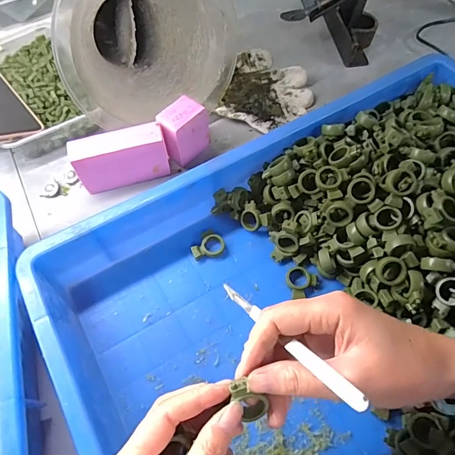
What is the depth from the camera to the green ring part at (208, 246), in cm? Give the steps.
Edge pixels: (190, 247), (225, 247)
Physical span across the view ≈ 4.0 cm
Span in the image = 225 - 190 = 35 px
Focal length ≈ 380 px
Depth = focal length · physical span / span in the image = 380 · 4.0 / 35 = 43.4 cm
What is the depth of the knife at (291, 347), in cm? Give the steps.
Edge pixels: (224, 288), (367, 409)
Physical span across the view ≈ 12.7 cm
Span in the image = √((367 - 224)² + (409 - 288)²) = 187 px
Depth = focal length · physical span / span in the image = 380 · 12.7 / 187 = 25.8 cm
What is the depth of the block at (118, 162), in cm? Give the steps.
Edge pixels: (71, 165), (165, 142)
Physical span across the view ≈ 11.9 cm
Span in the image = √((165 - 71)² + (165 - 142)²) = 97 px
Depth = focal length · physical span / span in the image = 380 · 11.9 / 97 = 46.6 cm
